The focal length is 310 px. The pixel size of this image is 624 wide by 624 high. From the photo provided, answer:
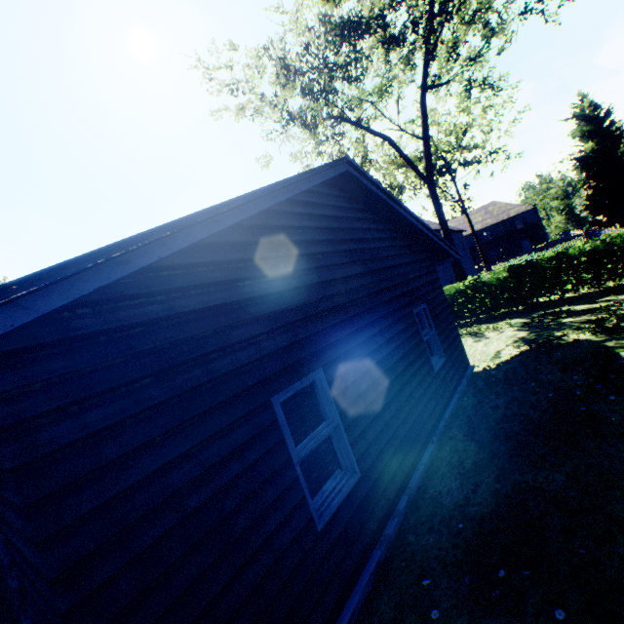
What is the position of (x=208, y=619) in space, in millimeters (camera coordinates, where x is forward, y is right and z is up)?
(2465, -820, -2430)

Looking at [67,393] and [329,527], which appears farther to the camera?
[329,527]

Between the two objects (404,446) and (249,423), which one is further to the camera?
(404,446)

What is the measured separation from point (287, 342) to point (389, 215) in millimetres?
4985

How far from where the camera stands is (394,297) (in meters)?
6.91

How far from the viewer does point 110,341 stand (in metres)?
2.49

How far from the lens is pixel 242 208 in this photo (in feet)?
10.8

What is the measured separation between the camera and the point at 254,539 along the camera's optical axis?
2938mm

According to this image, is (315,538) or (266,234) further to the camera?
(266,234)

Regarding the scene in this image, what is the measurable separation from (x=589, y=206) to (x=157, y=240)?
119 ft

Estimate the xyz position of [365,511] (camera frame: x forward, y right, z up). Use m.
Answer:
(4.22, 0.72, -2.70)

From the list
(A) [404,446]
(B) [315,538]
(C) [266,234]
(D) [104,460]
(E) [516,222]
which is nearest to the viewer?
(D) [104,460]

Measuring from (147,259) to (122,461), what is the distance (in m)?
1.52

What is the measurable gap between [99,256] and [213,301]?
1.35 meters

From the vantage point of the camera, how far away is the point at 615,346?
6.62m

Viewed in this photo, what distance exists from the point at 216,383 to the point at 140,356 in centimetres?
76

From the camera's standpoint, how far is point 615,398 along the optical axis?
16.0ft

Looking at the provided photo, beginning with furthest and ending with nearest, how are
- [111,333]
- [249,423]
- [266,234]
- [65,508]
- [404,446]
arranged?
[404,446] > [266,234] > [249,423] > [111,333] > [65,508]

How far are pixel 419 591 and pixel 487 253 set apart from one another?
6429cm

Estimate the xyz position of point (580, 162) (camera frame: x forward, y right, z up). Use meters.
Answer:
(26.98, 23.23, 12.94)

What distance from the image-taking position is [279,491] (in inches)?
129

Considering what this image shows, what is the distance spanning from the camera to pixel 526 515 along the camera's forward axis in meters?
3.49

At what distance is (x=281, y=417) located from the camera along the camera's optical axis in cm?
356
